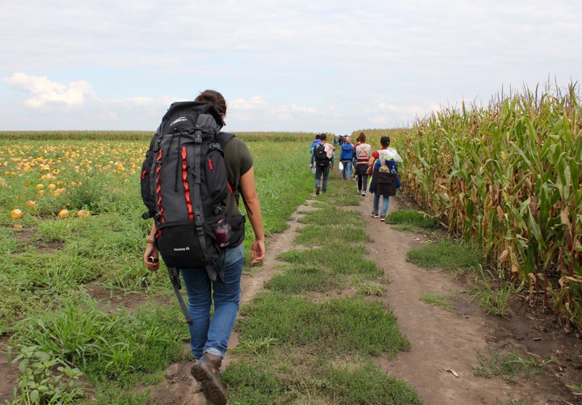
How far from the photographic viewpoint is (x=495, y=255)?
6.14 metres

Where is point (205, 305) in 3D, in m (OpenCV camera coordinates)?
(-0.62, 0.76, 3.11)

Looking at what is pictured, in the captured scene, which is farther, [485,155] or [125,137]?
[125,137]

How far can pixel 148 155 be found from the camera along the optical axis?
280 centimetres

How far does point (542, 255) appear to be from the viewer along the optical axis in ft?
15.1

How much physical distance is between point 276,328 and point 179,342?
0.90m

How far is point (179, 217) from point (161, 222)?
15 centimetres

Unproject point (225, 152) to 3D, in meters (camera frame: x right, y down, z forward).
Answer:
(-0.44, -0.34, 2.84)

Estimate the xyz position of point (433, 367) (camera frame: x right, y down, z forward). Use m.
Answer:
(1.21, 1.40, 3.61)

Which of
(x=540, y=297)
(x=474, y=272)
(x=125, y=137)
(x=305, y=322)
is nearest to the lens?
(x=305, y=322)

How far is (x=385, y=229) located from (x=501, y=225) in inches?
121

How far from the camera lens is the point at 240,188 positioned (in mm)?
3055

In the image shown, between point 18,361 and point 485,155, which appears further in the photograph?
point 485,155

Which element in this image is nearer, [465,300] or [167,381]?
[167,381]

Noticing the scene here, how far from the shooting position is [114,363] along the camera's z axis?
11.1 ft

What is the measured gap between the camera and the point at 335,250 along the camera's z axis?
6.87m

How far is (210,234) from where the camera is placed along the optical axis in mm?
2617

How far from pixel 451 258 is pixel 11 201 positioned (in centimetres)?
826

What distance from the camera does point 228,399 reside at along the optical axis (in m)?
2.95

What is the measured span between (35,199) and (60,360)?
6.81 m

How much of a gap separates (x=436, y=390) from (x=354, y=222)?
5901mm

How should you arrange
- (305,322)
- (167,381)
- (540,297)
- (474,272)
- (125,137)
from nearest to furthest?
(167,381) → (305,322) → (540,297) → (474,272) → (125,137)

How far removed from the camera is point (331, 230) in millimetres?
8164
